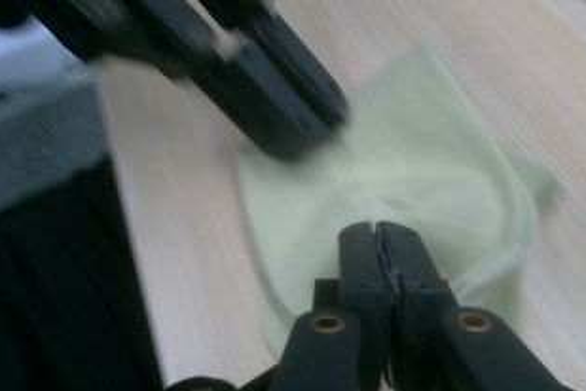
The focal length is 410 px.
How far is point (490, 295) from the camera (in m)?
0.118
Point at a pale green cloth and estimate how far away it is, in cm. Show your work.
Pixel: (414, 169)
Opposite edges: (248, 219), (543, 168)
Apparent size = √((543 − 248)² + (219 − 168)²) = 299 px
Real size ≈ 10.5 cm
Distance from the camera = focal length × real size / apparent size = 410 × 10.5 / 299 = 14.4 cm
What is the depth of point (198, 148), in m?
0.163
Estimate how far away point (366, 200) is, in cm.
13.7
